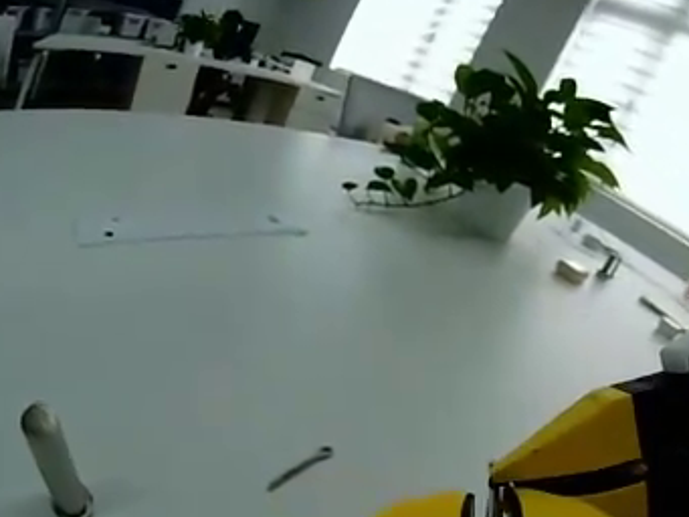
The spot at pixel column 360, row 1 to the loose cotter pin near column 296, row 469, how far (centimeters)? The direct distance between the spot at pixel column 360, row 1 and the loose cotter pin near column 296, row 469 works out to 459.4 centimeters.
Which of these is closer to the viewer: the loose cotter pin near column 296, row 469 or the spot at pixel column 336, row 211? Between the loose cotter pin near column 296, row 469 and the spot at pixel column 336, row 211, the lens is nearest to the loose cotter pin near column 296, row 469.
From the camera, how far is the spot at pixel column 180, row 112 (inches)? Looking through the camera, the spot at pixel column 180, row 112 is about 105.2 inches away.
